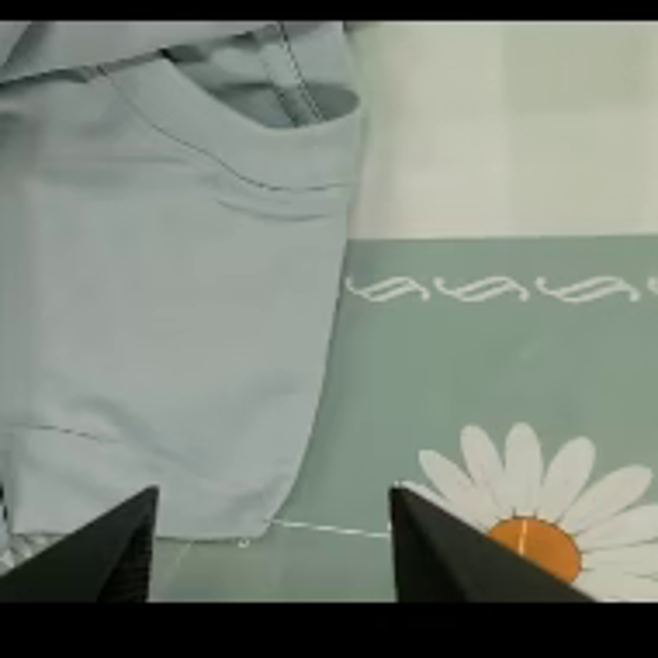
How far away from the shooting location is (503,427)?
1.024 feet

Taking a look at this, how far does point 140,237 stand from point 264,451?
0.360ft

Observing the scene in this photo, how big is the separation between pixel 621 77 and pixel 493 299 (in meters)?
0.083

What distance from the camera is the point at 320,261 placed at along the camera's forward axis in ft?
1.012

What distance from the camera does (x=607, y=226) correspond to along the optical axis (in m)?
0.270

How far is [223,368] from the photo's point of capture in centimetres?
34.4

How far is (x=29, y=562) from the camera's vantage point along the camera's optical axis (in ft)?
0.468

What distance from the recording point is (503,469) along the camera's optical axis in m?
0.319

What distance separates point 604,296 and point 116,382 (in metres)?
0.216

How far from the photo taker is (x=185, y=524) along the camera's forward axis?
390 millimetres

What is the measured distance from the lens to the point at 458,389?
0.312 meters

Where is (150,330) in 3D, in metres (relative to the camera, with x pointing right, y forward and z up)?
(-0.079, 0.349, -0.001)

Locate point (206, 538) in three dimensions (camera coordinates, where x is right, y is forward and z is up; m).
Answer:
(-0.061, 0.389, -0.105)

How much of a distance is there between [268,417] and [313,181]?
0.108 m

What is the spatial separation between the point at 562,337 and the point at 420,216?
0.218ft

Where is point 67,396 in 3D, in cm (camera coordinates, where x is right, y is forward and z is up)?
(-12.8, 38.2, -3.3)

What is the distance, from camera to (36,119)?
320 millimetres

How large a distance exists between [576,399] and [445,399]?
0.048 meters
